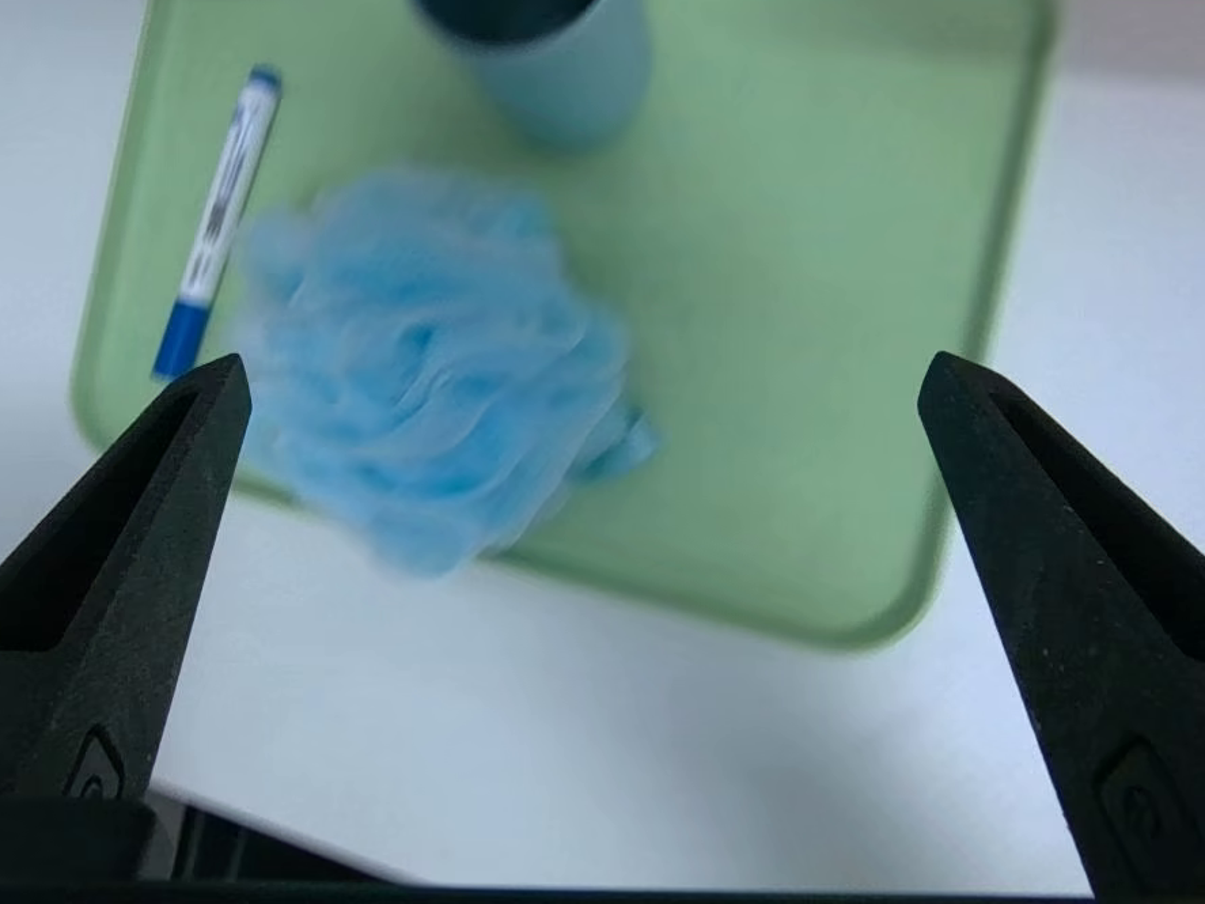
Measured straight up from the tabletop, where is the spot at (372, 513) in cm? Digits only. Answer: 8.6
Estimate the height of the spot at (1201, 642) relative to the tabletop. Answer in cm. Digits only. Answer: 26.4
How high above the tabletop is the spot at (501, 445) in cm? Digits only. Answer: 8.0
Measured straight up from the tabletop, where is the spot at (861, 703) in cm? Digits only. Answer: 0.0
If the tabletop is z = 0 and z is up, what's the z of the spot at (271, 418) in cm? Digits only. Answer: 9.9
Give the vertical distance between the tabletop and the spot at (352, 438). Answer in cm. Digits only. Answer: 10.3
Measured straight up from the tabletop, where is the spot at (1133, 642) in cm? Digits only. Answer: 26.9
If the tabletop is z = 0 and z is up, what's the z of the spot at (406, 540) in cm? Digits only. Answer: 7.3
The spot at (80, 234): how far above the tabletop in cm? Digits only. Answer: 0.0
